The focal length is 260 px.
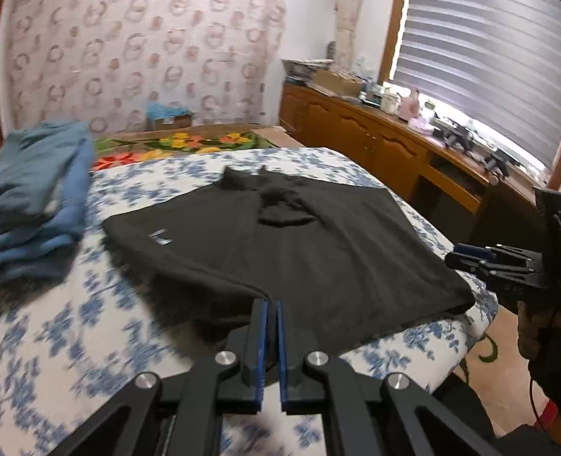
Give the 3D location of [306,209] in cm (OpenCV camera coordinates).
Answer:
(3.4, -2.4, 33.8)

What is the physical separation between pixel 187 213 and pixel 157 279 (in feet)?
0.335

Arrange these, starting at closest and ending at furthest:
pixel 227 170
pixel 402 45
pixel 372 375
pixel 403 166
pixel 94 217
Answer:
1. pixel 372 375
2. pixel 94 217
3. pixel 227 170
4. pixel 403 166
5. pixel 402 45

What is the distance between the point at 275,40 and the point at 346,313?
2.347 m

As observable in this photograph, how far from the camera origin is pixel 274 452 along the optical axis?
0.400ft

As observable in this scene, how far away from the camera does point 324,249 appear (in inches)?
11.16

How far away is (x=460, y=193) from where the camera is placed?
1.038m

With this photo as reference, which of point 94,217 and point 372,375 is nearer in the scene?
point 372,375

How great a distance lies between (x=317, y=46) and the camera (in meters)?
2.028

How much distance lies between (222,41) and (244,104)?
2.045 ft

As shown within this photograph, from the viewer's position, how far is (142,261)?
8.33 inches

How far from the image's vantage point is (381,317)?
221mm

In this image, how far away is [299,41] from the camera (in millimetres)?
1930

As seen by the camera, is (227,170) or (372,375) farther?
(227,170)

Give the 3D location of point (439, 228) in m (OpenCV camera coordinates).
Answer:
(1.051, -0.006, 1.482)

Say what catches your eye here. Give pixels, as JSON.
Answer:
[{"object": "blue-flowered bedspread", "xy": [46, 340]}]

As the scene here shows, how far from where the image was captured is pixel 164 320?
0.190 meters

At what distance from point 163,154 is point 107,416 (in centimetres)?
122.2
